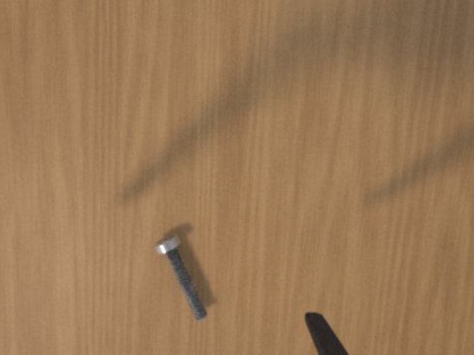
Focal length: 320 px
[request] What vertical offset, in the gripper frame, lies between point <296, 229> and the gripper's approach axis? Give it in inches.
[reply] In the tool frame, the up-or-down offset from the tool line to point <296, 229> is 0.5 in up.
[request] To center the gripper's aim on point <331, 119>, which vertical direction in the camera picture?
[reply] For the jaws to point directly at point <331, 119>, the camera frame direction is up.
[request] Robot, how far are your fingertips from the bolt? Give it in inches.
[reply] The straight-line distance between the gripper tips and the bolt is 1.7 in.
